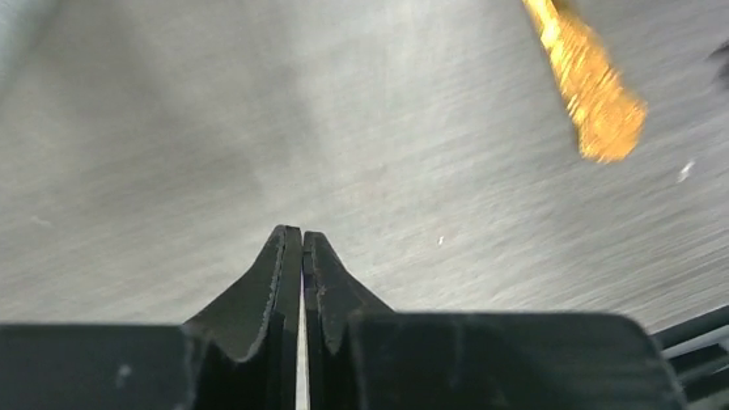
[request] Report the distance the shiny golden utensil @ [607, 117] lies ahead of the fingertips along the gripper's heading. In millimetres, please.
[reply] About 60mm
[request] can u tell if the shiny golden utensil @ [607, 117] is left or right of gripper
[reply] Right
